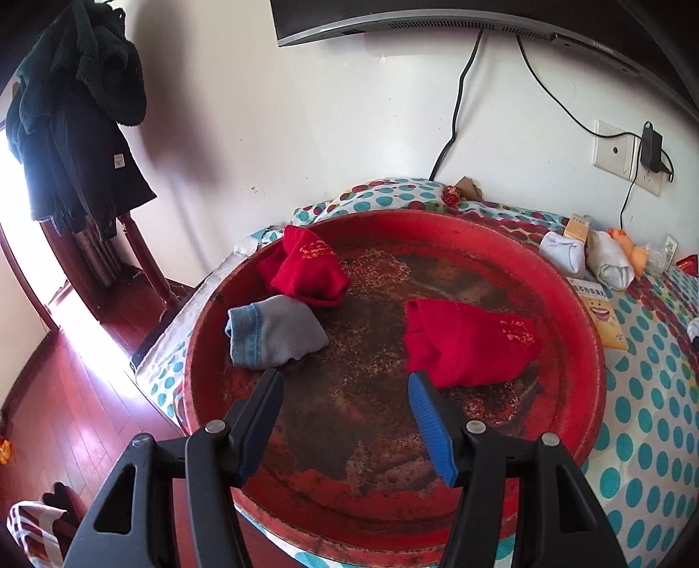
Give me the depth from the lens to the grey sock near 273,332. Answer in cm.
Somewhere near 18 cm.

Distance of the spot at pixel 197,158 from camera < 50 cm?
no

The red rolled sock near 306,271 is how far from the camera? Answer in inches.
Maybe 8 in.

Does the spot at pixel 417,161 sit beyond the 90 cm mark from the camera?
no

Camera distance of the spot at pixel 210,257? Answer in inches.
Somewhere near 39 in.

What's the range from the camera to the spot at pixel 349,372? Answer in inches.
I'd estimate 8 in.

